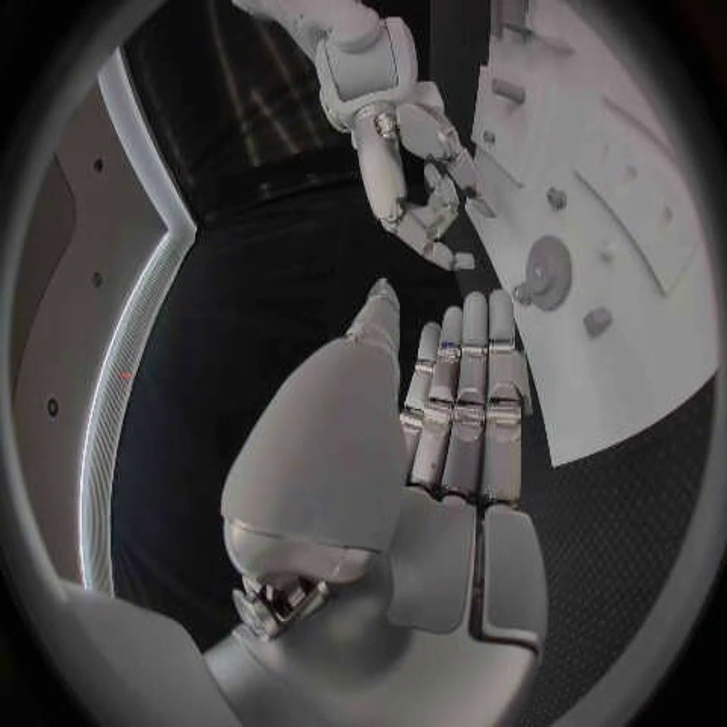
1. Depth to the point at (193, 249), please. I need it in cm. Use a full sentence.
In this image, the depth of the point at (193, 249) is roughly 110.3 centimetres.
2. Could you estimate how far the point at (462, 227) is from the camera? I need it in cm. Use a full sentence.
Looking through the camera, the point at (462, 227) is about 35.8 centimetres away.
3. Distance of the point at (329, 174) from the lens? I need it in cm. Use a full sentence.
From where the picture was taken, the point at (329, 174) is about 116.1 centimetres away.
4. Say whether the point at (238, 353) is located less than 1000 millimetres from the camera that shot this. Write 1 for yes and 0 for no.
1
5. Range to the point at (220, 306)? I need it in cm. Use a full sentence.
The point at (220, 306) lies at roughly 85.1 centimetres from the camera.
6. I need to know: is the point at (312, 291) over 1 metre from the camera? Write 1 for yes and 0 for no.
0
